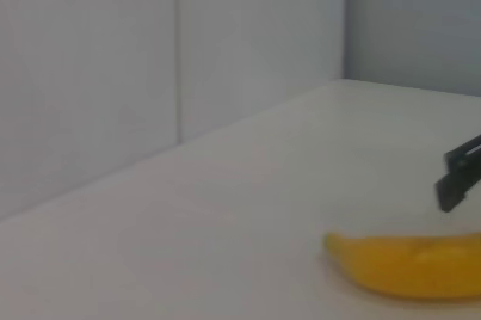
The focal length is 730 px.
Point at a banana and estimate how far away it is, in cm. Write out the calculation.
Location: (430, 268)
Edge pixels: (456, 235), (460, 299)
Size in the image = √((460 − 456)² + (299 − 235)²) = 64 px
True size ≈ 4.0 cm
Depth = focal length × true size / size in the image = 730 × 4.0 / 64 = 45.6 cm
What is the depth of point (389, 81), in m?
1.01
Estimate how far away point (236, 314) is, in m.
0.44
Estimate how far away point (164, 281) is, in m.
0.47
